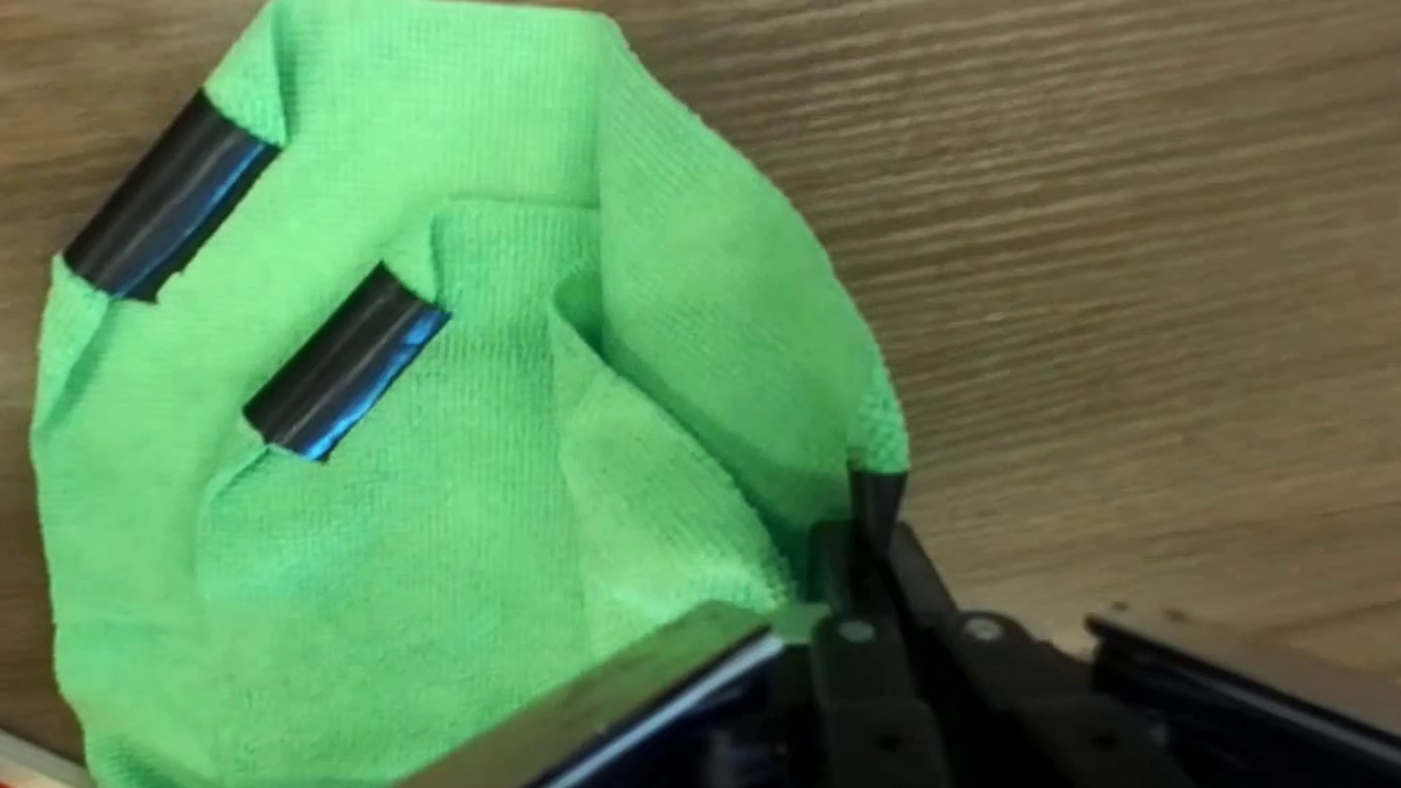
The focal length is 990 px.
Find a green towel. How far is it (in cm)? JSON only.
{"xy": [317, 612], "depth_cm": 23.1}
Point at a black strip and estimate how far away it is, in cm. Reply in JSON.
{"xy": [192, 176], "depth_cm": 19.6}
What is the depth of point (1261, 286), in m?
0.239
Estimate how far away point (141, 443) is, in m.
0.220
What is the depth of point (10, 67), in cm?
21.3
